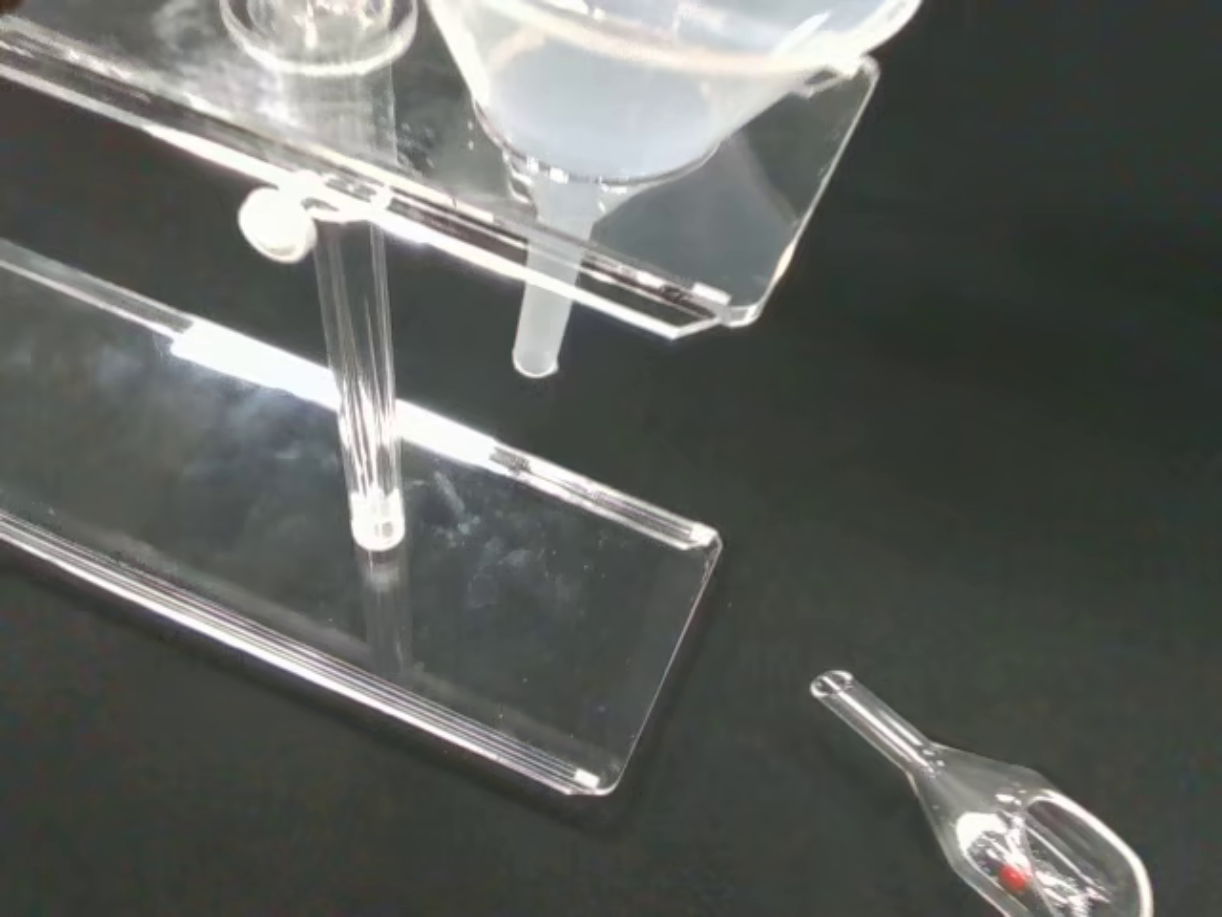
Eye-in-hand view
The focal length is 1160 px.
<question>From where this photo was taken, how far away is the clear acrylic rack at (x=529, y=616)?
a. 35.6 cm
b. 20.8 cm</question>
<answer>a</answer>
